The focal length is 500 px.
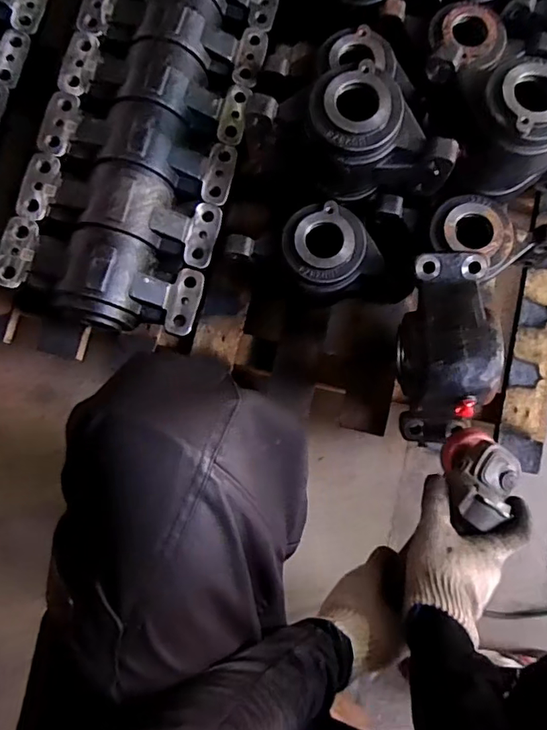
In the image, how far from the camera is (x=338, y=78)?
518 millimetres

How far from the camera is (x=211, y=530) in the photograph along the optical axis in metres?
0.289

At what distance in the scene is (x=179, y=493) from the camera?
0.274 m

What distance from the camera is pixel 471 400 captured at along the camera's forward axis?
55.6 centimetres

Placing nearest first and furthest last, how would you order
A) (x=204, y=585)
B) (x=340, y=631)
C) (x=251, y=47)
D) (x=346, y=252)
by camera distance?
(x=204, y=585) → (x=340, y=631) → (x=346, y=252) → (x=251, y=47)

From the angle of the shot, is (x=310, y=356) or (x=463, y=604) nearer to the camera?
(x=463, y=604)

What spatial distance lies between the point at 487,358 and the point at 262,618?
339mm

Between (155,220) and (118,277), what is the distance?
8.6cm

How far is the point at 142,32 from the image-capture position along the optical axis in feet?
2.051

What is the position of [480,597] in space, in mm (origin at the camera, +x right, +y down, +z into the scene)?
(195, 219, 469)

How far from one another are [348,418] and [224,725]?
1.350 feet

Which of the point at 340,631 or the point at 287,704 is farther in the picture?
the point at 340,631

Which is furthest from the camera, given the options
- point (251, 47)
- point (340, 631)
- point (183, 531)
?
point (251, 47)

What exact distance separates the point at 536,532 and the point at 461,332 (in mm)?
410

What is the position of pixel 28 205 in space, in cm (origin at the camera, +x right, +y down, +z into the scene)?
(-29.4, -19.1, 59.6)

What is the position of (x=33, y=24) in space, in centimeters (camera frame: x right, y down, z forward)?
(-32.6, -46.2, 67.6)

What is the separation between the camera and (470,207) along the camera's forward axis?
1.941 feet

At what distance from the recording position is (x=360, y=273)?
1.944 ft

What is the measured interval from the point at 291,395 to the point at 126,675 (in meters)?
0.409

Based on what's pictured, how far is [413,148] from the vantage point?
527 millimetres

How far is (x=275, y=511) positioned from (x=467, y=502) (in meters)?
0.253

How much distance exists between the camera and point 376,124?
1.708 feet

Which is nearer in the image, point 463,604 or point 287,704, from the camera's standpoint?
point 287,704
